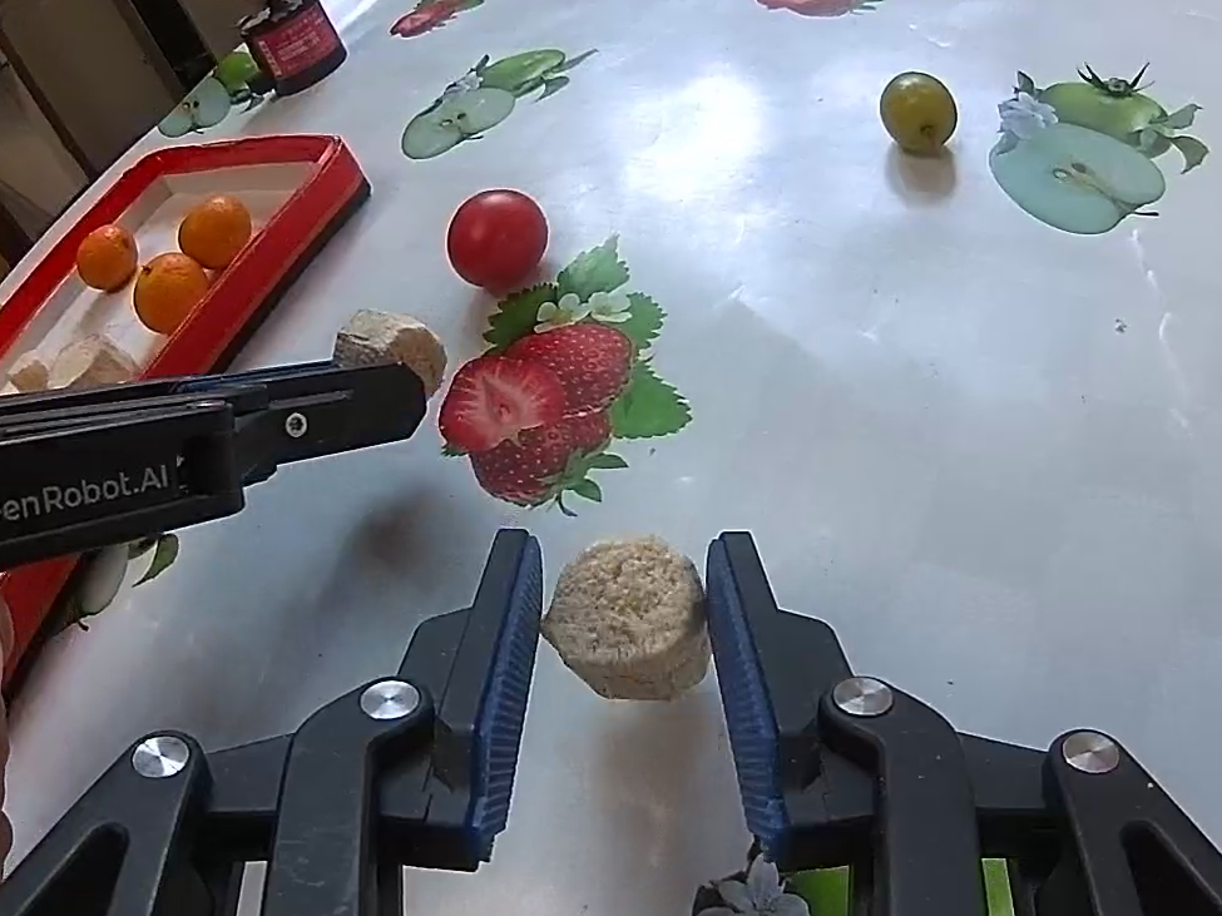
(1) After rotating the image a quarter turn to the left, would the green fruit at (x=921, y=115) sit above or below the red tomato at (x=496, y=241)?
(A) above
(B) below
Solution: A
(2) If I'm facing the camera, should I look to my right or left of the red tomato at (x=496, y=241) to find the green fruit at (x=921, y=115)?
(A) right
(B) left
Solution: B
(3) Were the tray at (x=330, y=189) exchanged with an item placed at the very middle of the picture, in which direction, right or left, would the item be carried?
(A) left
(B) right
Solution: A
